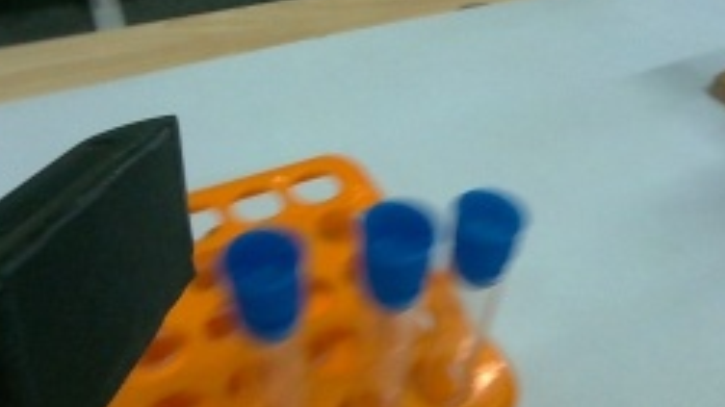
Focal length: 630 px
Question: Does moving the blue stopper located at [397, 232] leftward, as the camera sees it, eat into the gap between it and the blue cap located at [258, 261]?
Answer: yes

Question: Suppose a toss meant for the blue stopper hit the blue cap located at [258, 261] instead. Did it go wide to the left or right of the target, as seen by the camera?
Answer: left

